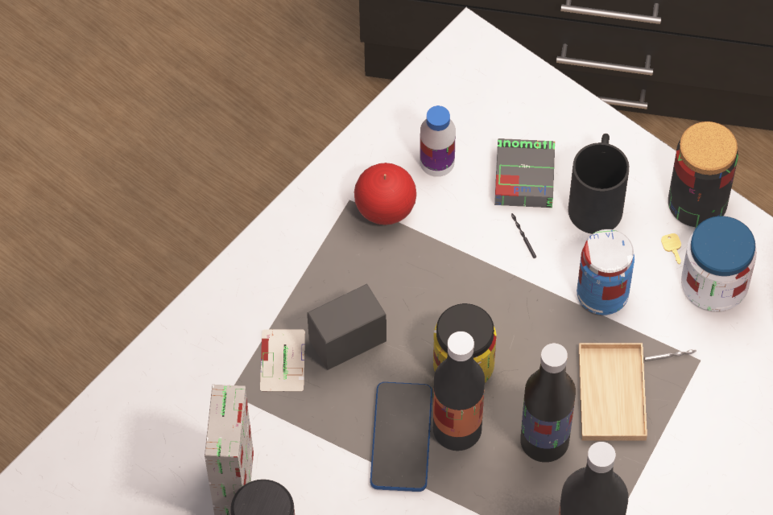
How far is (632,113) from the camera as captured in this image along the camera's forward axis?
445.4 cm

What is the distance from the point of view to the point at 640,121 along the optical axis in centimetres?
444.6

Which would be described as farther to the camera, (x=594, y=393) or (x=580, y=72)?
(x=580, y=72)

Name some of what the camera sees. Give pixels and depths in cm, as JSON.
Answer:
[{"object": "bottle", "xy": [437, 142], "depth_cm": 322.9}, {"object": "jar", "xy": [605, 272], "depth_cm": 310.1}]

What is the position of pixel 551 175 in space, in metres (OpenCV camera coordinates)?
(0.212, -0.105, 3.268)

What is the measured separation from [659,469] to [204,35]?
1.715m

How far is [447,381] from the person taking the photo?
2974mm

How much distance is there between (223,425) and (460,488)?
0.333m

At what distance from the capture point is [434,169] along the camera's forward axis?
328.4cm

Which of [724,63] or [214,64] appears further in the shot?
[214,64]

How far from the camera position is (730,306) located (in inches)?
125.58

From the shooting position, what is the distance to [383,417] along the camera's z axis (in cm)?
312.3

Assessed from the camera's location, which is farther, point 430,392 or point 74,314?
point 74,314

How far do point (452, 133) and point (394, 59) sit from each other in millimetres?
1202

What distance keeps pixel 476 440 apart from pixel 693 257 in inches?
13.79

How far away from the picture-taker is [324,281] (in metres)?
3.225

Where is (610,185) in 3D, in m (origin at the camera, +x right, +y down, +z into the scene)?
(0.288, -0.093, 3.269)

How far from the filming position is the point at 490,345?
121.51 inches
